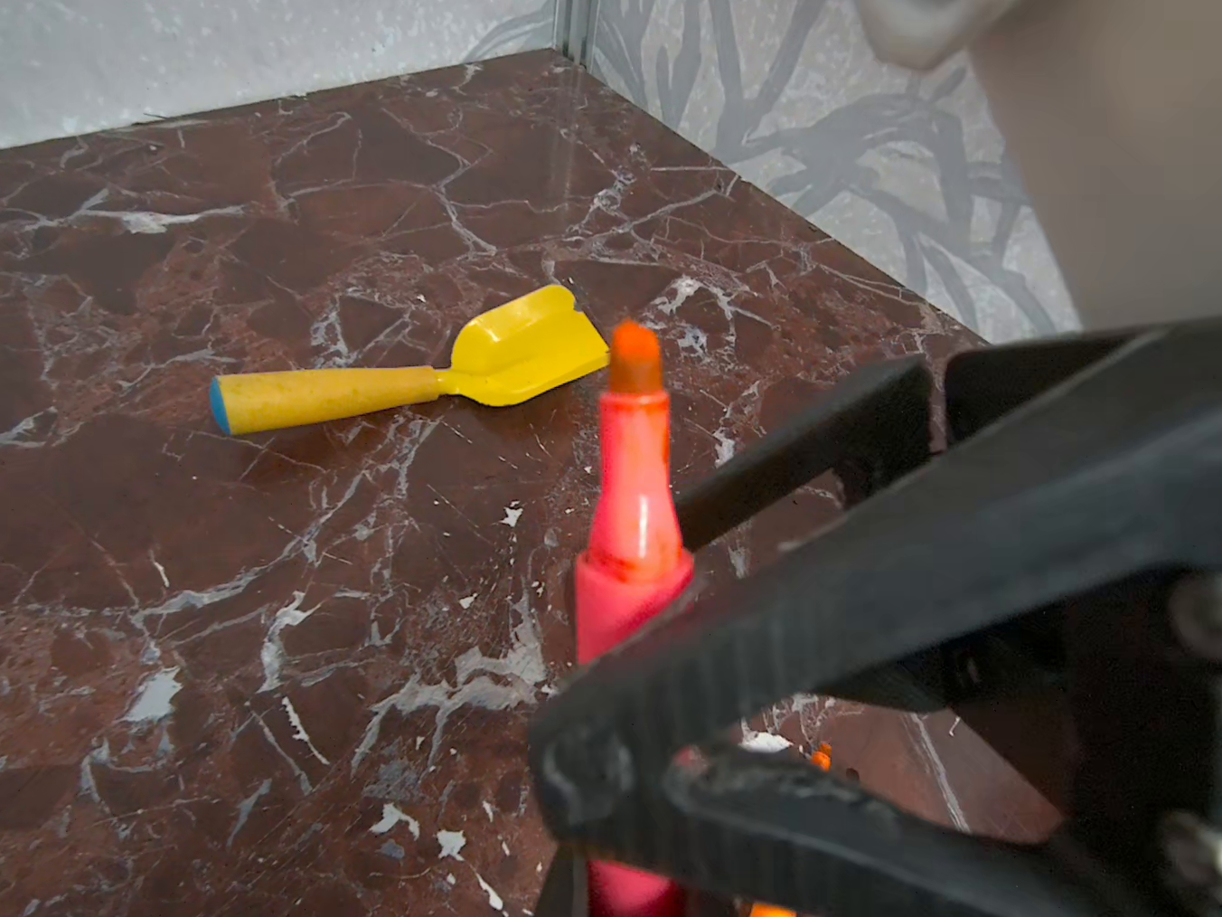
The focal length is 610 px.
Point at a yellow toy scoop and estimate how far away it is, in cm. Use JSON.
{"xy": [526, 347], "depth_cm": 35.8}
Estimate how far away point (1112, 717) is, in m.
0.062
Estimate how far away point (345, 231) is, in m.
0.406
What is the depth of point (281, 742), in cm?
23.4
